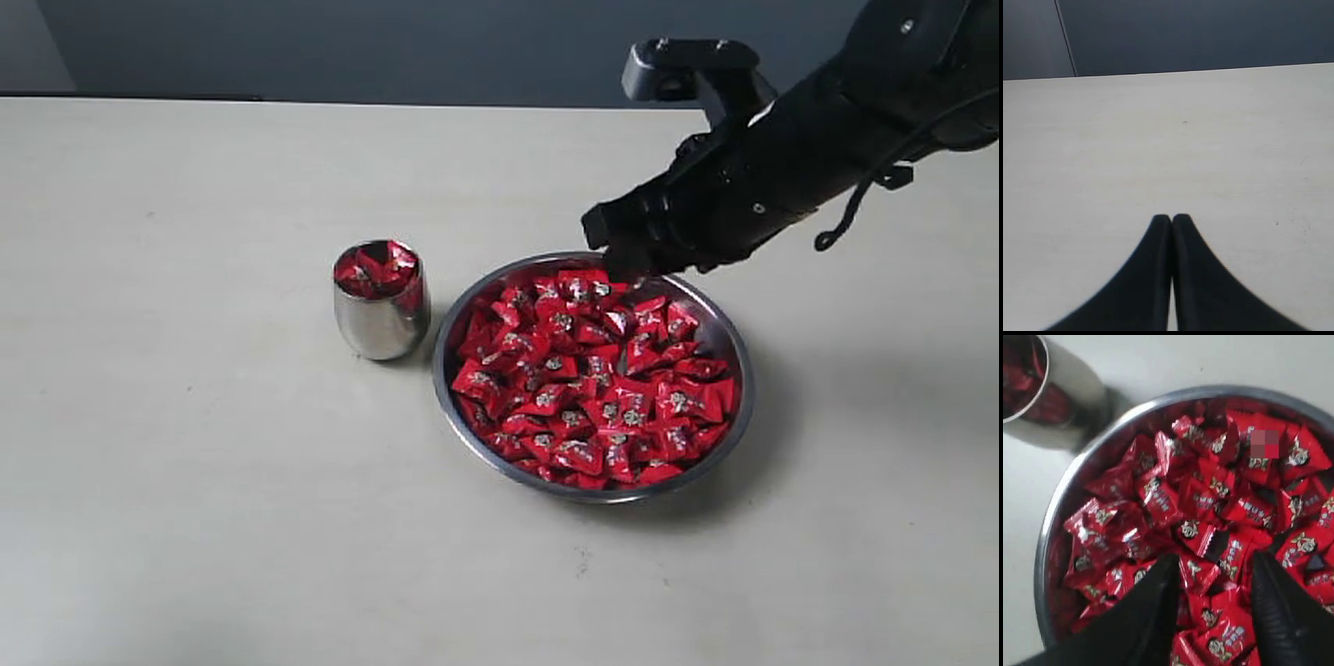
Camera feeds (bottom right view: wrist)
Fingertips: closer than 9.9 centimetres to the bowl at [1053, 535]? (Y/N)
=> N.
